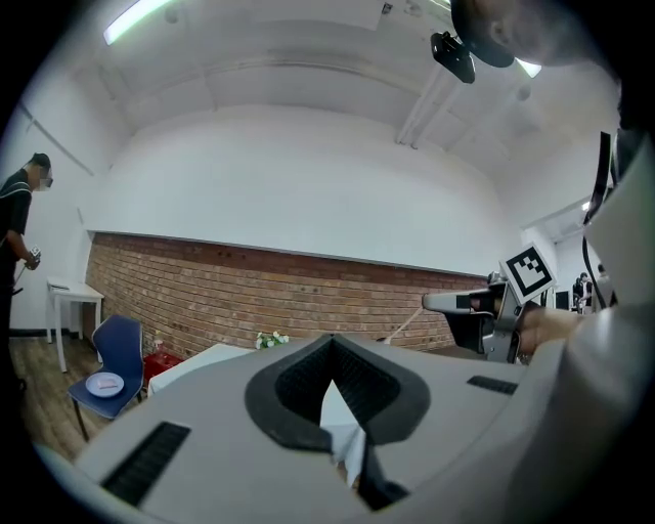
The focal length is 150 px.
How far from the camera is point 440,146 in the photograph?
146.4 cm

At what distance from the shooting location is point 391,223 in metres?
1.06

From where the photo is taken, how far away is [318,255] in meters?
0.96

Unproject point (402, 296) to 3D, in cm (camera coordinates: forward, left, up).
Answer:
(110.6, -57.8, -27.5)

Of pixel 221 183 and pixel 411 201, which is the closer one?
pixel 221 183

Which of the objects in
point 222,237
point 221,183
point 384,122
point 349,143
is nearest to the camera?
point 222,237

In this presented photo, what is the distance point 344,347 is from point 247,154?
146.1 centimetres

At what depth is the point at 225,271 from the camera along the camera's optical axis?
0.96m

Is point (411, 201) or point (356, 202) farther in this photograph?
point (411, 201)

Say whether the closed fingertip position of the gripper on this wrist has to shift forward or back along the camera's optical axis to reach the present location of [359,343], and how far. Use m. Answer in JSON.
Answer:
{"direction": "back", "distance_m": 0.019}

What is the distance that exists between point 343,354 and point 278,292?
970mm

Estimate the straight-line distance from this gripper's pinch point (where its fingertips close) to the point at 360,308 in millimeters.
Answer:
1000

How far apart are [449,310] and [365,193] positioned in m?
1.07

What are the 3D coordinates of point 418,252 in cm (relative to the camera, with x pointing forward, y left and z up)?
(105.1, -67.1, 6.3)

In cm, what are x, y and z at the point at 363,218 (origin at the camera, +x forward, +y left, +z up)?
(103.3, -25.0, 29.3)

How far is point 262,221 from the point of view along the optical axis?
3.041ft

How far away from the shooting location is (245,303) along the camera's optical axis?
3.084 ft

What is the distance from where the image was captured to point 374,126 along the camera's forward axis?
1303mm

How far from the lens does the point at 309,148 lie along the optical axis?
1102mm

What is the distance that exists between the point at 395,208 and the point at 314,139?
35.59 inches

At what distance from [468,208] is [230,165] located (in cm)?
230.5

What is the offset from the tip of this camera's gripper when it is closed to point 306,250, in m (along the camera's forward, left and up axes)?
(0.822, 0.137, 0.117)

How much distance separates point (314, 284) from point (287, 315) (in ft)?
0.92

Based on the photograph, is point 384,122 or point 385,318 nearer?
point 385,318

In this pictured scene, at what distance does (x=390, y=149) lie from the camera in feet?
4.09

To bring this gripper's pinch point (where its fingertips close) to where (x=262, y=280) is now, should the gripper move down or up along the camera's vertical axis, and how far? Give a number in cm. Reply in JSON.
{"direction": "down", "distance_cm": 8.3}

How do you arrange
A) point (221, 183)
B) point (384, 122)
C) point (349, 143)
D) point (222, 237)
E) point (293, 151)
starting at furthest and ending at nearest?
1. point (384, 122)
2. point (349, 143)
3. point (293, 151)
4. point (221, 183)
5. point (222, 237)
